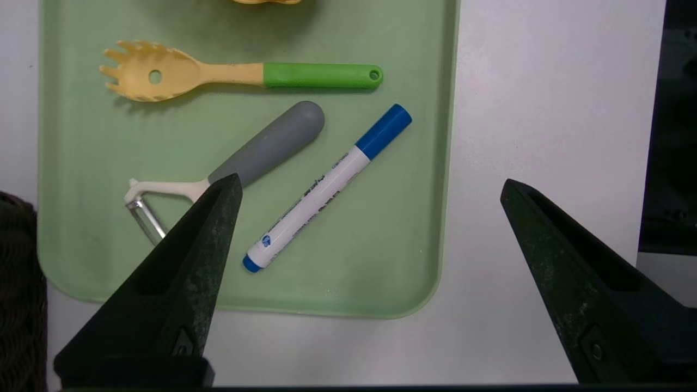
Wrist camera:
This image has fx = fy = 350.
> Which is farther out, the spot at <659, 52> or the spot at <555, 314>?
The spot at <659, 52>
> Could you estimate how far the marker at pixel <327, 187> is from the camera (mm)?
228 millimetres
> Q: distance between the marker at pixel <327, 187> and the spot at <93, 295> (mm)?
185 millimetres
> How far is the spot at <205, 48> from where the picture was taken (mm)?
238 millimetres
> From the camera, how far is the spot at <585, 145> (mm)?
237 millimetres
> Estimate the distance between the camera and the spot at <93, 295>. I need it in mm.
246 millimetres
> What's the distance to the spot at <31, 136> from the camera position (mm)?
247 millimetres
